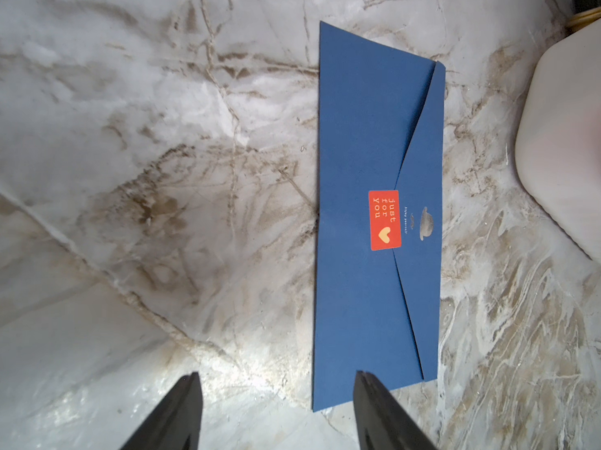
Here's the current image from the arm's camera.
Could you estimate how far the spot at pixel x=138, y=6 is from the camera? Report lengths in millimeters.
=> About 123 mm from the camera.
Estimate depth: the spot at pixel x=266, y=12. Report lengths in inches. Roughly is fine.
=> I'd estimate 6 in.
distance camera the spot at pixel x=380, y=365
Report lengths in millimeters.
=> 187 mm, roughly.
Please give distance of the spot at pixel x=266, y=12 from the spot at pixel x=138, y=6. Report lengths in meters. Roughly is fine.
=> Somewhere around 0.07 m.
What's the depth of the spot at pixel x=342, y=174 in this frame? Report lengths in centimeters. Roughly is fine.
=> Looks like 17 cm.
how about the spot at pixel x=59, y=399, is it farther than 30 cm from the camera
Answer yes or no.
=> no
